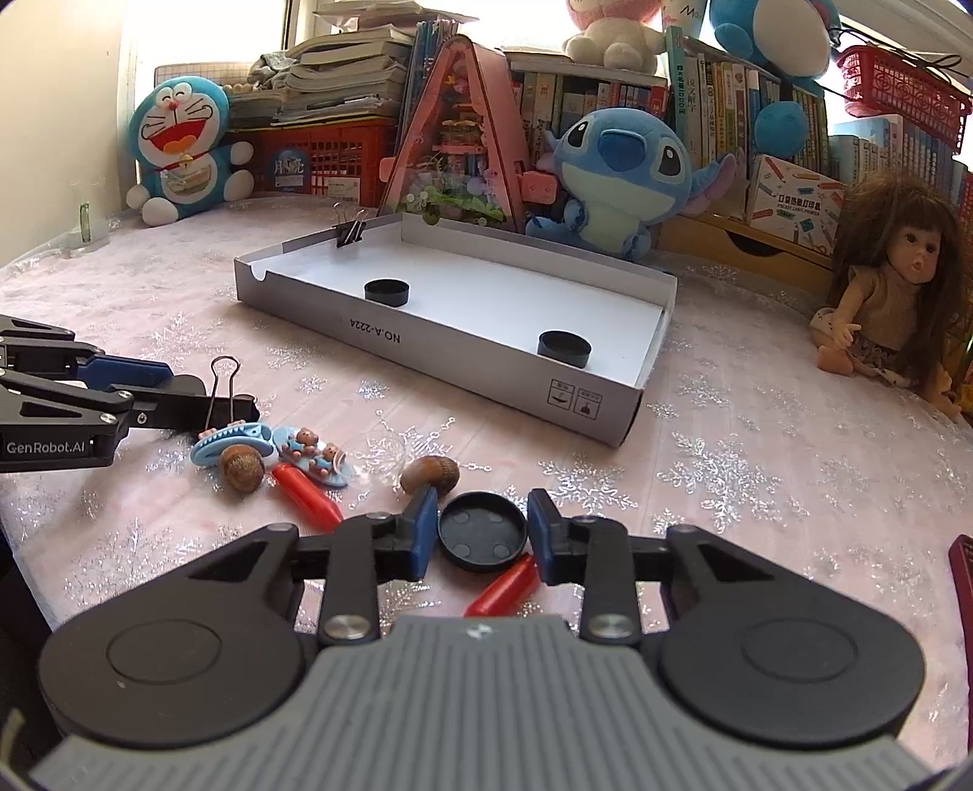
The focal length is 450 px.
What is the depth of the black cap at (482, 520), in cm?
16.5
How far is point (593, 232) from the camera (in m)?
0.439
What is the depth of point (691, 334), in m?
0.360
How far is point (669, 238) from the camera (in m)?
0.498
